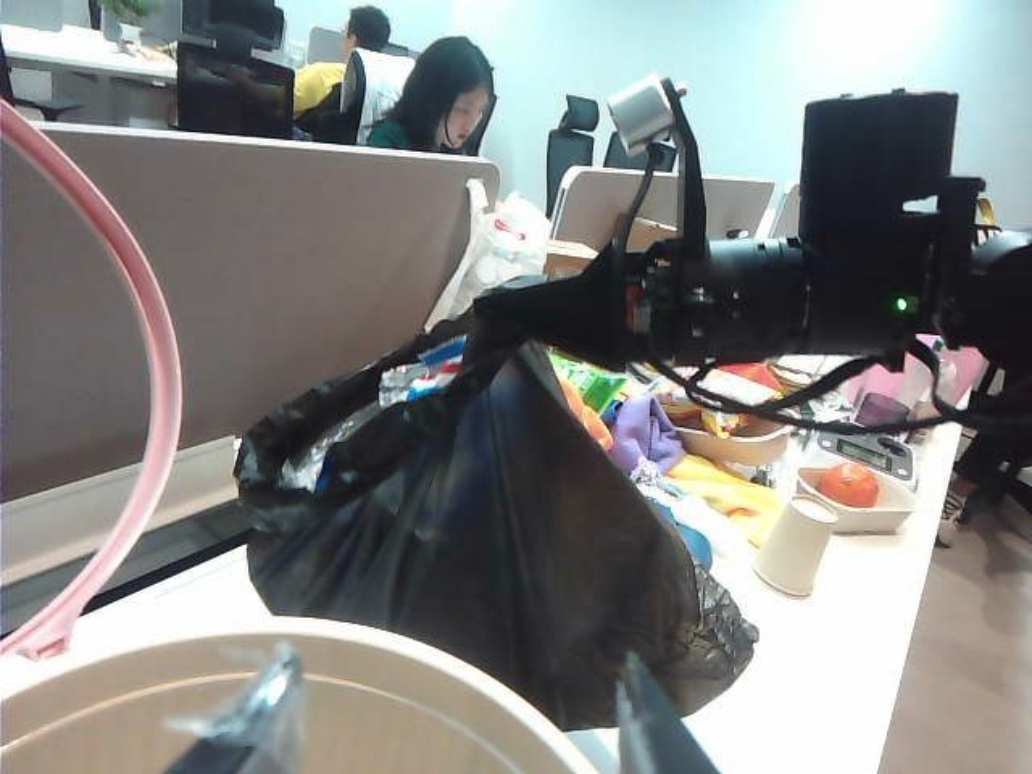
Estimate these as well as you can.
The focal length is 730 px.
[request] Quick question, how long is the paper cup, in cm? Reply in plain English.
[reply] Estimated 11.3 cm.
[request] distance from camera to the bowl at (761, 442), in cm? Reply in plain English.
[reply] The depth is 98.0 cm.
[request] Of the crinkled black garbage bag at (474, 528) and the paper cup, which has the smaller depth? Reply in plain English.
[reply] That's the crinkled black garbage bag.
